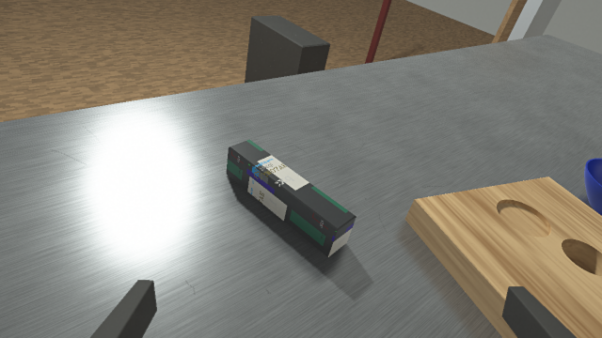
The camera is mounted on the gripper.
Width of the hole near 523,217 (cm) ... 4
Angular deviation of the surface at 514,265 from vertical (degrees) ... 90
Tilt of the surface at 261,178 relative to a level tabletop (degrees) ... 89
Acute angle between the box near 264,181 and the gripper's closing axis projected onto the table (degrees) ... 42
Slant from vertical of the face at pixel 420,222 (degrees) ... 0
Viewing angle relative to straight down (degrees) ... 54
